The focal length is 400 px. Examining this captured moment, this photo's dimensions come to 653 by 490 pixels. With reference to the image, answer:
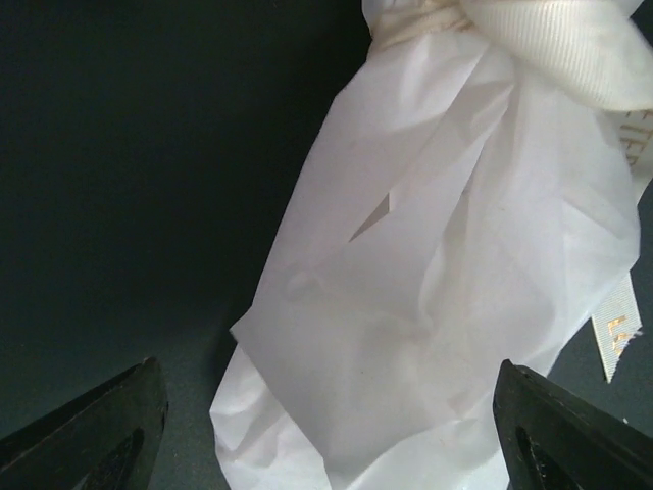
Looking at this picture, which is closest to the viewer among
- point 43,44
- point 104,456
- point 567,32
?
point 104,456

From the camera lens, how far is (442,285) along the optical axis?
105 mm

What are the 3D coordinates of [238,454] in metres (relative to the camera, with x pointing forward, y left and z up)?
(0.134, 0.030, -0.070)

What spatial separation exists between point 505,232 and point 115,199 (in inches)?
4.83

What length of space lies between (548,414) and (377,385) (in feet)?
0.129

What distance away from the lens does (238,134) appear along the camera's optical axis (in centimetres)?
14.0

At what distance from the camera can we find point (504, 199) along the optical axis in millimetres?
103

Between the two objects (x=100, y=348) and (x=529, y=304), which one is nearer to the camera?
(x=529, y=304)

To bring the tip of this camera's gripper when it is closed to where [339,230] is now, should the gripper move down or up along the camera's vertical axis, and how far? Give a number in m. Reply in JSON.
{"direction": "up", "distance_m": 0.038}

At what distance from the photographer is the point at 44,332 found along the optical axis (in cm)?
13.3

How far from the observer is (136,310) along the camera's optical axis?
0.138 m

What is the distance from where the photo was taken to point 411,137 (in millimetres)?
106

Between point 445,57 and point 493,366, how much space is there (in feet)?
0.275

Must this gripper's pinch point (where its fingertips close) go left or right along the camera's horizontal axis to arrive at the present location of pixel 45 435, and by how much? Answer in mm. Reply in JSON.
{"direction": "left", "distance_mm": 43}

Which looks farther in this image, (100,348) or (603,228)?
(100,348)

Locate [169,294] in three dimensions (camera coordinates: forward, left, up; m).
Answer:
(0.139, 0.055, -0.016)

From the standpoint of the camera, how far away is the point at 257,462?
133 mm

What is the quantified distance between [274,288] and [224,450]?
0.068m

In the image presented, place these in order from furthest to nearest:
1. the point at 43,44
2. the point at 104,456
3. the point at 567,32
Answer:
the point at 43,44, the point at 567,32, the point at 104,456

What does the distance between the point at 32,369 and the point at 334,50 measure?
15.2 cm

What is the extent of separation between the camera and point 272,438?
13.2 cm

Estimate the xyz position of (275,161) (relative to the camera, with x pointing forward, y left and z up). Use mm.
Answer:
(143, 19, 31)

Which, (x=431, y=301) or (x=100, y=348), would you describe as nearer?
(x=431, y=301)

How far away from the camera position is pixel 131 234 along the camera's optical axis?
0.136m

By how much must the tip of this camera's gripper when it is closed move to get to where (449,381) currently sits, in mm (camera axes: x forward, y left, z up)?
(7, -31, -1)

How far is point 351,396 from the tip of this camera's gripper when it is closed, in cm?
0.6
